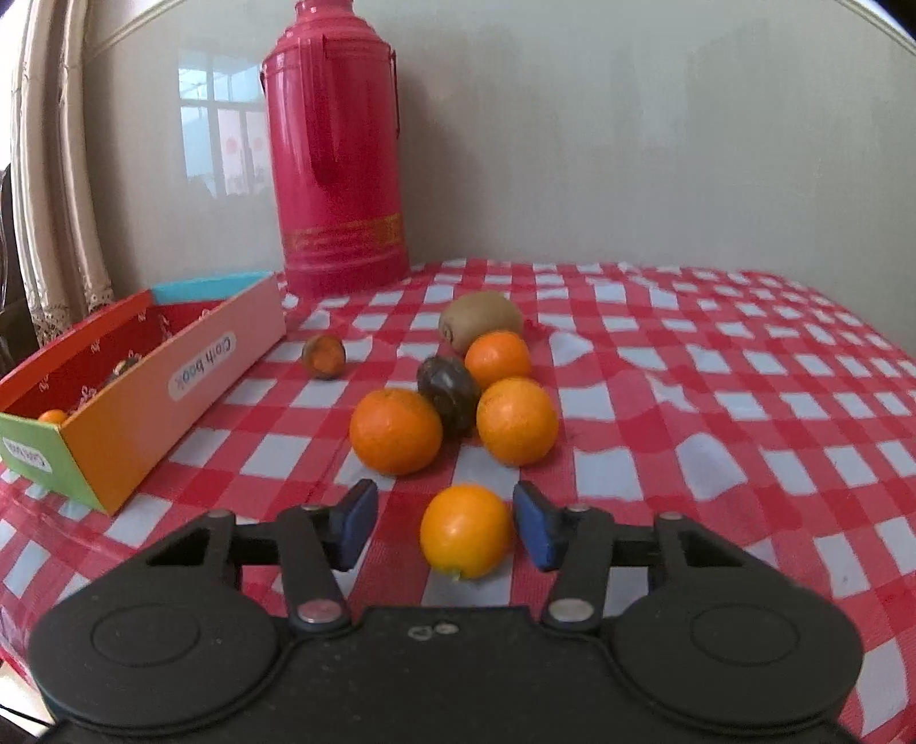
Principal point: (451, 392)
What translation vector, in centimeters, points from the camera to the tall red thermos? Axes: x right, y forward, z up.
(-10.5, 36.2, 23.4)
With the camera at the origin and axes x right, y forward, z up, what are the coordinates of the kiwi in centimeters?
(2.2, 27.3, 4.4)
